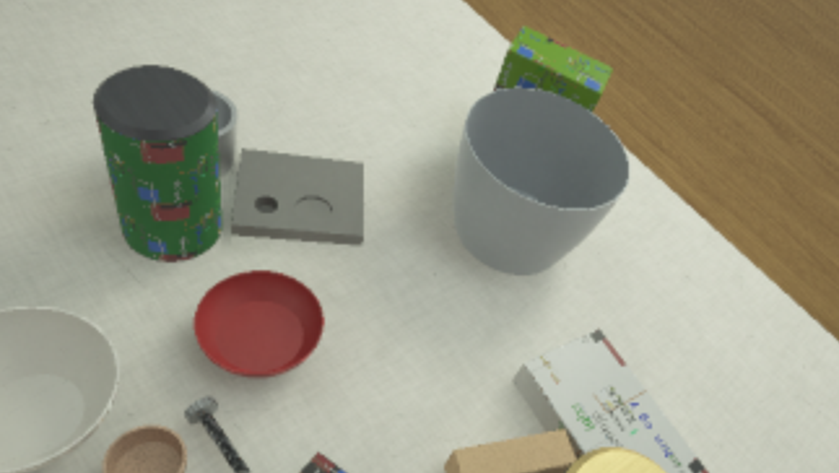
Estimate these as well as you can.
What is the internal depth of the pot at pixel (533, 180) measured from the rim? approx. 10 cm
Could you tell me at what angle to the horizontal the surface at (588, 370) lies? approx. 0°
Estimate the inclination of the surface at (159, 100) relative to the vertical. approx. 90°
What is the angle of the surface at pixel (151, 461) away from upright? approx. 90°
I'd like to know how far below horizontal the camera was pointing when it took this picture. approx. 48°
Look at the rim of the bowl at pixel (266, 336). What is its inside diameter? approx. 8 cm
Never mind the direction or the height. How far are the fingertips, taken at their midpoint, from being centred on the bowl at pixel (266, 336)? approx. 22 cm
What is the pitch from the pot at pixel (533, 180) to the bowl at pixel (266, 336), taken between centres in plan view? approx. 23 cm
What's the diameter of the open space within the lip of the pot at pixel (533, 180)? approx. 13 cm
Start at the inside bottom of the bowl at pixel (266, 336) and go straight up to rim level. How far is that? approx. 2 cm
